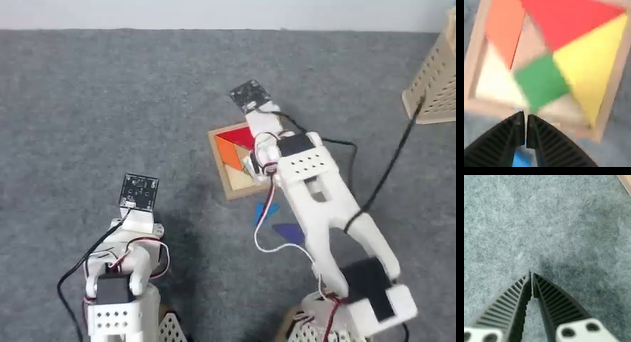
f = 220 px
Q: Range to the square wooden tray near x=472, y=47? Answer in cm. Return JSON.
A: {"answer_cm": 16.9}
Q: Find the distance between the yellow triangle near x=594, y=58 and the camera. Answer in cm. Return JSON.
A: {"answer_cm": 17.8}
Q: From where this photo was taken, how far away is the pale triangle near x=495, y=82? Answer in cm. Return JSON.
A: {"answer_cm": 17.6}
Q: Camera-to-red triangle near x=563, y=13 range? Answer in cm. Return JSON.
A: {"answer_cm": 17.3}
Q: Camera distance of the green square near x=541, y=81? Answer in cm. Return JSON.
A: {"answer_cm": 17.3}
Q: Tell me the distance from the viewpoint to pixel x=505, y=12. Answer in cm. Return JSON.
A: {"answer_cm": 17.1}
